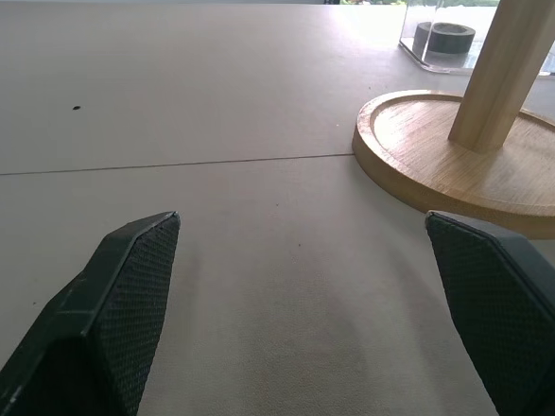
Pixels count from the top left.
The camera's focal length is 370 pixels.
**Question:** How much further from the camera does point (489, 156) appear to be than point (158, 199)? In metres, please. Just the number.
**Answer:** 0.038

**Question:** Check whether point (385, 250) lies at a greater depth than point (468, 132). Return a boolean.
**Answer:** false

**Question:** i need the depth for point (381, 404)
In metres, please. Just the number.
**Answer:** 0.101

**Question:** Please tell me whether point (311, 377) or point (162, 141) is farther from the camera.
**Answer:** point (162, 141)

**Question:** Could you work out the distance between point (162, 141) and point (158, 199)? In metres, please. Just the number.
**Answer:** 0.055

